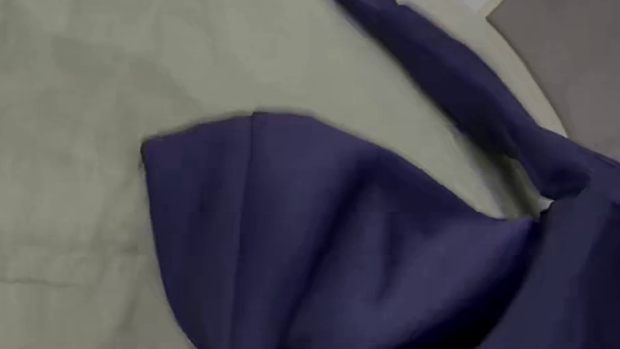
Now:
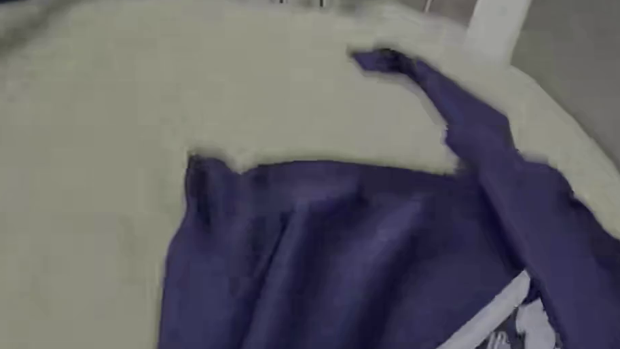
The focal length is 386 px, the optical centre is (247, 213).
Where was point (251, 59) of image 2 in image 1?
out of view
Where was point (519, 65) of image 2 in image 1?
[495, 25]
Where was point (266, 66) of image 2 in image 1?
out of view
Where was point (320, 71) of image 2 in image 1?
out of view
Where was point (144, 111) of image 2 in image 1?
out of view
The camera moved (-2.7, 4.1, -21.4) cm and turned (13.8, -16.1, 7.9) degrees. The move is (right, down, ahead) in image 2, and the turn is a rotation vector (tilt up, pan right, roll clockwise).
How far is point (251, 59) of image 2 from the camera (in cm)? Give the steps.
In image 1: out of view, so can't triangulate
Depth by eye ≈ 59.6 cm
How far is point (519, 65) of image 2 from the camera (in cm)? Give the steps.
In image 1: (495, 25)
Lens distortion: too large to triangulate
Depth by eye ≈ 86.5 cm
